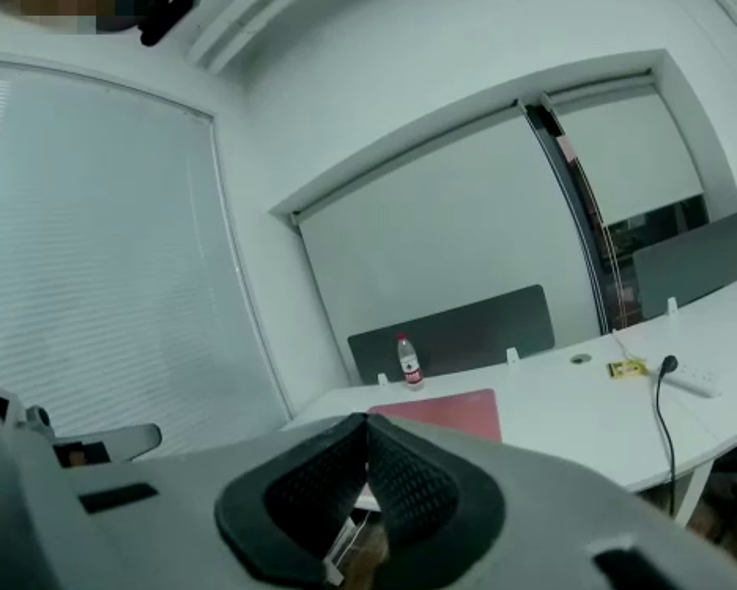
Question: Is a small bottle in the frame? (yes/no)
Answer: yes

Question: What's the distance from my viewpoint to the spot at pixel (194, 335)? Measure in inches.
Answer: 30.1 inches

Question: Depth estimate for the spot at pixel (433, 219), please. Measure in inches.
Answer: 40.9 inches

